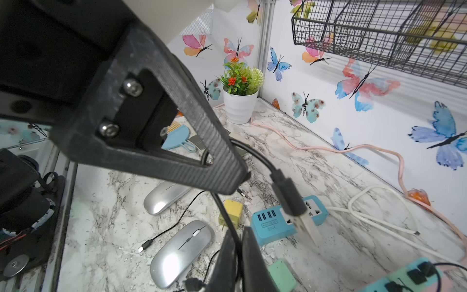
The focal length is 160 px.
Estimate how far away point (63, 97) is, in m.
0.07
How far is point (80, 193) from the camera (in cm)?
38.2
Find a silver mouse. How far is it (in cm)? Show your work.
Location: (177, 254)
Endpoints: (168, 241), (191, 264)
Size in the image = √((191 − 168)² + (264 − 241)²) = 33 px
Physical size ≈ 5.6 cm
Depth = focal length × physical size ÷ size in the image = 160 × 5.6 ÷ 33 = 27.2 cm
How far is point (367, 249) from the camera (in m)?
0.32
